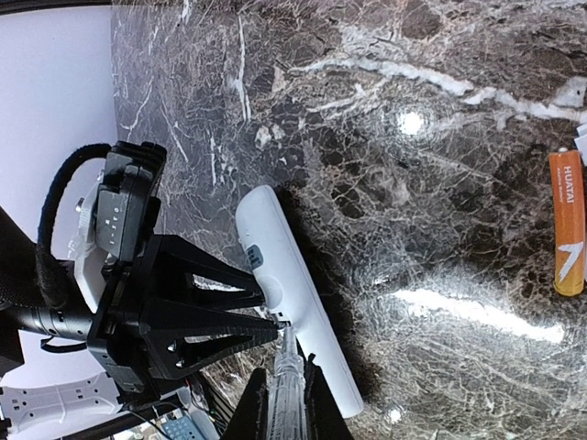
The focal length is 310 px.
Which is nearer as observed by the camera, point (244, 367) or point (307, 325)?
point (307, 325)

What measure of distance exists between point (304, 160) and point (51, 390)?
1.551 feet

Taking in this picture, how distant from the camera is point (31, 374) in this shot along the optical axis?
1.608 feet

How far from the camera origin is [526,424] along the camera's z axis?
3.36 inches

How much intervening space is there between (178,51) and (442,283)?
279 millimetres

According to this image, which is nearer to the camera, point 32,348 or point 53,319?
point 53,319

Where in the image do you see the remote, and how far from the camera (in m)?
(289, 285), 0.160 m

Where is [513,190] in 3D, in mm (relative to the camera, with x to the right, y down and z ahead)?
(74, -10, 84)

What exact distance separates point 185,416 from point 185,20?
2.796 ft

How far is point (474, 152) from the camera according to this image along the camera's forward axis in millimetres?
92

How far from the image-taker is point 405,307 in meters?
0.129

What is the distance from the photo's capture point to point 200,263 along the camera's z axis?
188 mm

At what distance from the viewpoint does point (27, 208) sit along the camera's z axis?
47.6 cm

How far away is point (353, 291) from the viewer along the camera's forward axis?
6.01 inches

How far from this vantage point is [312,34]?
0.132 meters

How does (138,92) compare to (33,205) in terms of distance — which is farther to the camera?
(33,205)

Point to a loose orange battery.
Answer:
(568, 223)

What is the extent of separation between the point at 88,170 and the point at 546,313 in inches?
26.63

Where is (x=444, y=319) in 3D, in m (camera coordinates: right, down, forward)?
(0.066, 0.041, 0.114)
